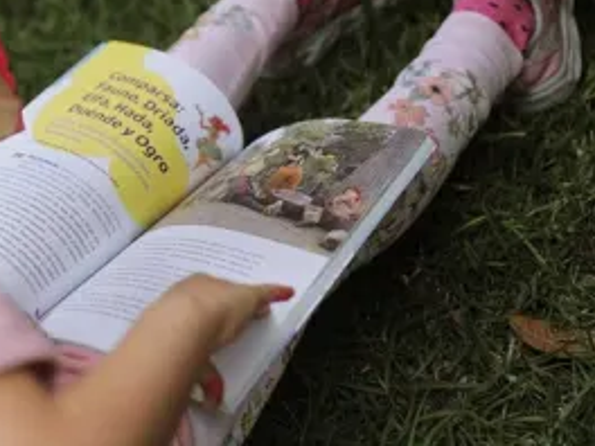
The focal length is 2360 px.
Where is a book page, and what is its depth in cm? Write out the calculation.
Pixel: (255, 237)
Edges: (70, 341), (422, 138)
Apparent size = √((422 - 70)² + (341 - 138)²) = 406 px
Physical size ≈ 24.4 cm
Depth = focal length × physical size / apparent size = 2360 × 24.4 / 406 = 141.8 cm
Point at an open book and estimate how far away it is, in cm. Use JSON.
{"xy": [172, 201], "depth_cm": 149.5}
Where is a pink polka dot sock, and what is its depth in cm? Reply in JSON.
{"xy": [501, 10], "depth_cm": 163.1}
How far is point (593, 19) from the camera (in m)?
1.675
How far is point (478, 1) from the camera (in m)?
1.637
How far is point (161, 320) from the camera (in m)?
1.184
